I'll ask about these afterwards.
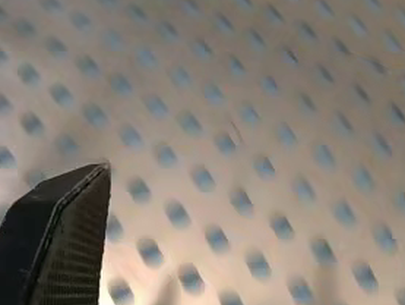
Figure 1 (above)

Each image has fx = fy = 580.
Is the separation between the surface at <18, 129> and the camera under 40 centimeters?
yep
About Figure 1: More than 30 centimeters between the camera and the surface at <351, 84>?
nope
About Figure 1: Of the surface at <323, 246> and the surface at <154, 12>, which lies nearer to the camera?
surface at <323, 246>
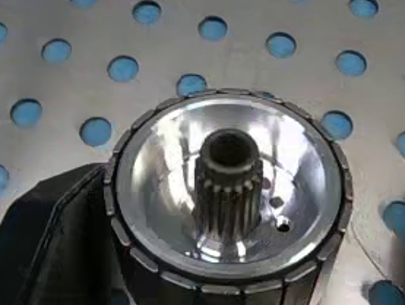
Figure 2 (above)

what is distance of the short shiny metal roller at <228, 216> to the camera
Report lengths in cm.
8
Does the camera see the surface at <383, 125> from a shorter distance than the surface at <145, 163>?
nope
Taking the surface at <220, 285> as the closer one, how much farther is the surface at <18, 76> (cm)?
4
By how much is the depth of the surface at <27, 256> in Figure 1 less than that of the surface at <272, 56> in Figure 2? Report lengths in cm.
5
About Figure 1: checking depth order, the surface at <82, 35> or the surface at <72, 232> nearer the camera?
surface at <72, 232>
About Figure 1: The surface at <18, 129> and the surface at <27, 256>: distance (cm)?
13
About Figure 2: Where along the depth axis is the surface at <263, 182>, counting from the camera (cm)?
9
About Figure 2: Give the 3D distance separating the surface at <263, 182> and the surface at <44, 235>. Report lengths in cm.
3
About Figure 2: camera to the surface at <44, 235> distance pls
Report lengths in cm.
7
